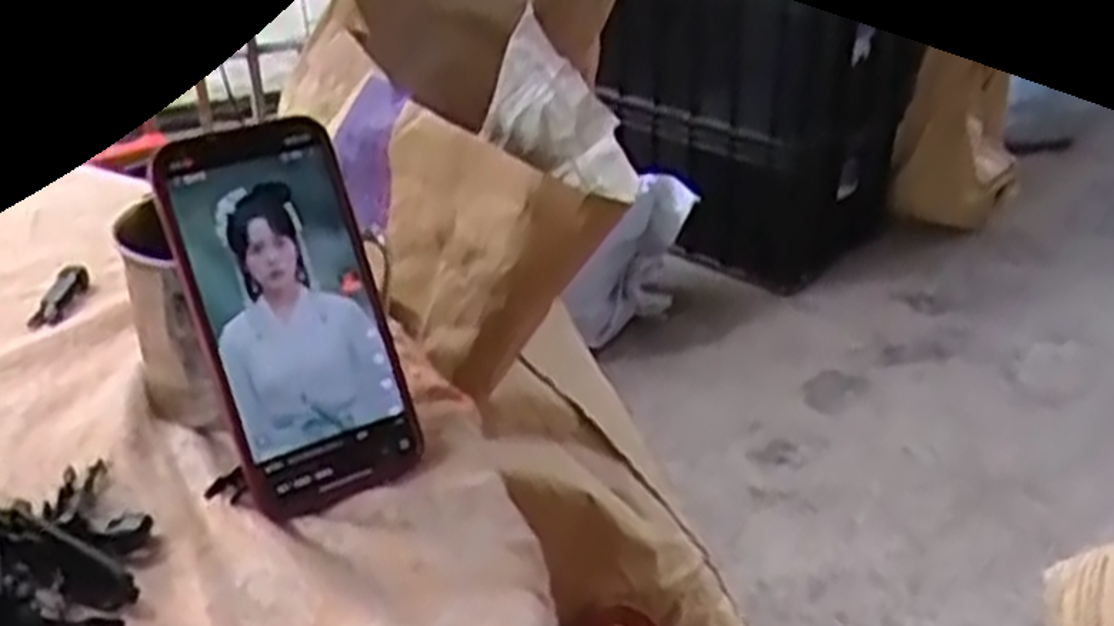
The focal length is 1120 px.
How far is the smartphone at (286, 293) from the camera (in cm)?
46.2
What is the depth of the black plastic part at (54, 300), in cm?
59.7
